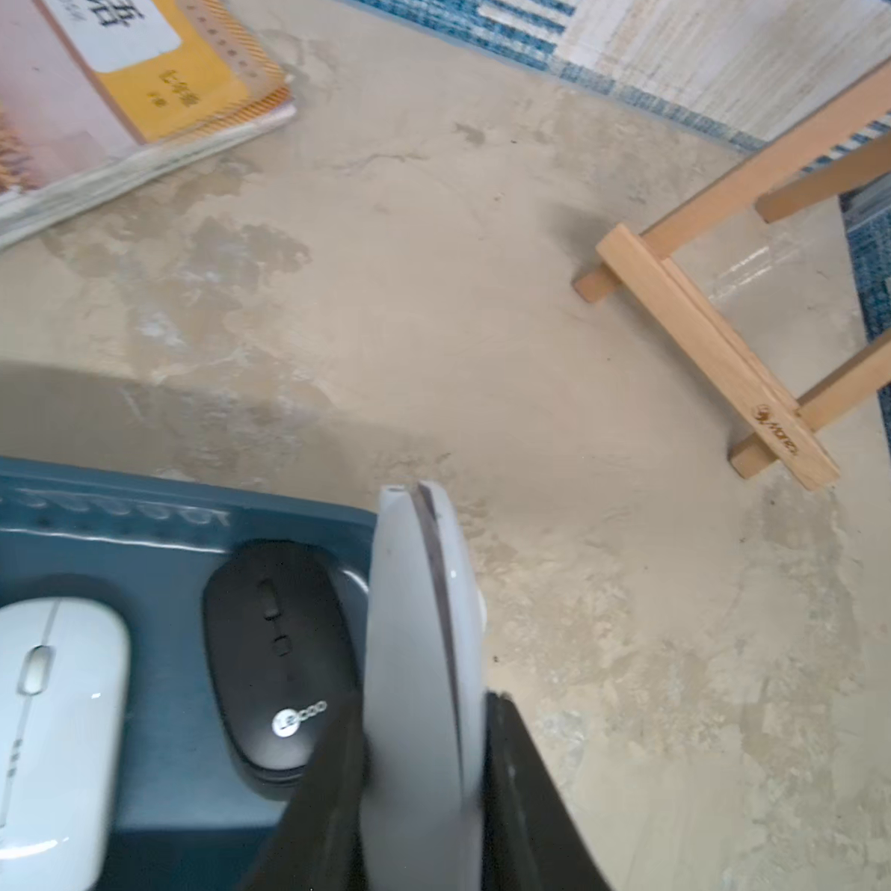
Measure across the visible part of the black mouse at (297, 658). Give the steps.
Real size ≈ 5.8 cm
Endpoints: (212, 680), (353, 645)
Apparent size = √((353 - 212)² + (680 - 645)²) = 145 px
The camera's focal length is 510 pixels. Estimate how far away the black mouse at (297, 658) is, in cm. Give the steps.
Depth = focal length × real size / apparent size = 510 × 5.8 / 145 = 20.4 cm
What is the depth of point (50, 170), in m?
0.240
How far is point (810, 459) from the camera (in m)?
0.300
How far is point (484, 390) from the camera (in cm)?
30.6
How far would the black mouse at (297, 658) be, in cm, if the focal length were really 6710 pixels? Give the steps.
Depth = focal length × real size / apparent size = 6710 × 5.8 / 145 = 268.4 cm
